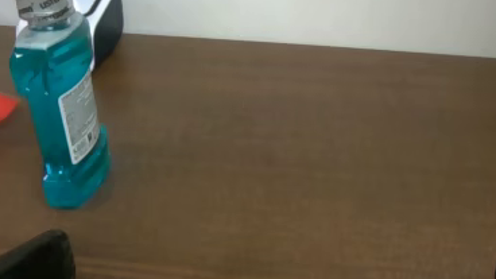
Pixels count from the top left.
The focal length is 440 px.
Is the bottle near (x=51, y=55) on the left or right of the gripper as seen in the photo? From what I can see, left.
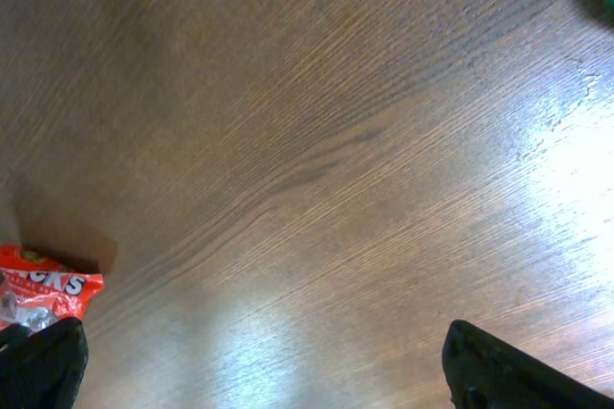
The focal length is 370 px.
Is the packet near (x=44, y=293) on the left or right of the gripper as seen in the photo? From what I can see, left.
